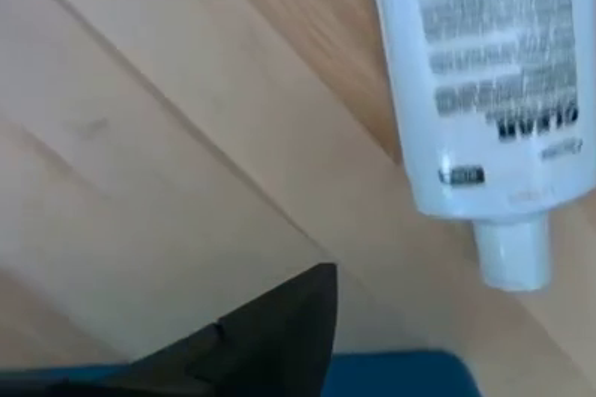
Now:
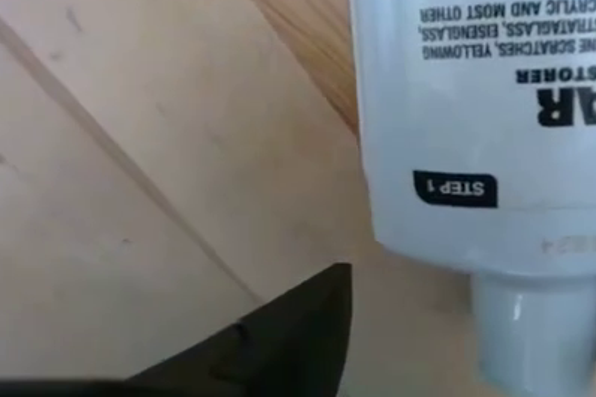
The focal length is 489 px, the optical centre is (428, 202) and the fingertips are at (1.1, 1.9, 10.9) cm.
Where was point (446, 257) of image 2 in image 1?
[458, 214]
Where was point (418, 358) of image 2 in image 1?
[438, 284]
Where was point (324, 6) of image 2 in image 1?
[359, 75]
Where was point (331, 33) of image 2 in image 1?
[364, 89]
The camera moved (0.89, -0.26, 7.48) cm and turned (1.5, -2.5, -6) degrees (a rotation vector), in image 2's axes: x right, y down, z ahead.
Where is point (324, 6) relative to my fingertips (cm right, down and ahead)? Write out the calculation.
Match in image 1: (359, 75)
Lens distortion: small
Without the rotation = (359, 75) rotated by (-1.5, 2.5, 6) degrees = (394, 84)
Disparity in y = 84 − 6 = 78 px
Pixels from centre = 84 − 202 = -118 px
Depth = (focal length × move down − pixels from centre × move ahead) ÷ disparity = (489 × (-0.26) − (-118) × 7.48) ÷ 78 = (-127.14 − (-882.64)) ÷ 78 = 755.5 ÷ 78 = 9.7 cm
Right of the camera = (x − centre x) × depth ÷ focal length = (324 − 428) × 9.7 ÷ 489 = -2.1 cm
Down from the camera = (y − centre y) × depth ÷ focal length = (6 − 202) × 9.7 ÷ 489 = -3.9 cm
Offset = (right, down, depth) − fingertips = (-2.1, -3.9, 9.7) − (1.1, 1.9, 10.9) = (-3.2, -5.8, -1.2) cm
Is that point where the fingertips would close? no
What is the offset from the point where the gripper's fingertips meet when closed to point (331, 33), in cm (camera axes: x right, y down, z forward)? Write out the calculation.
Match in image 1: (364, 89)
Lens distortion: small
Without the rotation = (364, 89) rotated by (-1.5, 2.5, 6) degrees = (397, 98)
Disparity in x = 397 − 331 = 66 px
Pixels from centre = 397 − 428 = -31 px
Depth = (focal length × move right − pixels from centre × move ahead) ÷ disparity = (489 × 0.89 − (-31) × 7.48) ÷ 66 = (435.21 − (-231.88)) ÷ 66 = 667.09 ÷ 66 = 10.1 cm
Right of the camera = (x − centre x) × depth ÷ focal length = (331 − 428) × 10.1 ÷ 489 = -2.0 cm
Down from the camera = (y − centre y) × depth ÷ focal length = (33 − 202) × 10.1 ÷ 489 = -3.5 cm
Offset = (right, down, depth) − fingertips = (-2.0, -3.5, 10.1) − (1.1, 1.9, 10.9) = (-3.1, -5.4, -0.8) cm
Is that point where the fingertips would close? no
